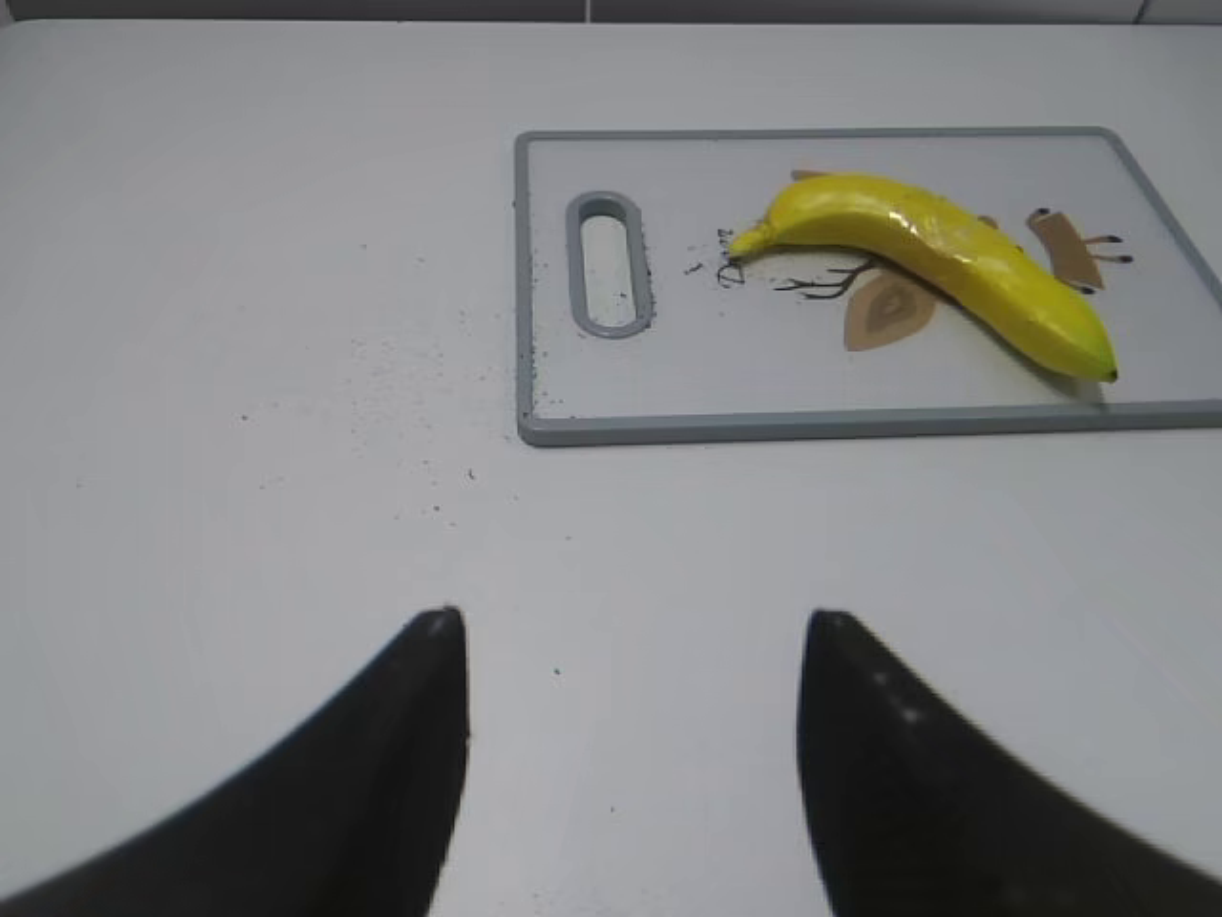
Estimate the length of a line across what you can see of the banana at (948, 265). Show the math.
Physical span ≈ 16.3 cm
Edge pixels: (772, 204), (1098, 318)
Span in pixels = √((1098 - 772)² + (318 - 204)²) = 345 px
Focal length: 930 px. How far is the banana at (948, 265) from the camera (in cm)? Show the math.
Distance = focal length × physical span / span in pixels = 930 × 16.3 / 345 = 43.9 cm
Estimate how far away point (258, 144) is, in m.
0.56
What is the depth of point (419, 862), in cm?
9.8
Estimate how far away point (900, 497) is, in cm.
40.5
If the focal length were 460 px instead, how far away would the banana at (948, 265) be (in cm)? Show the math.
Distance = focal length × physical span / span in pixels = 460 × 16.3 / 345 = 21.7 cm
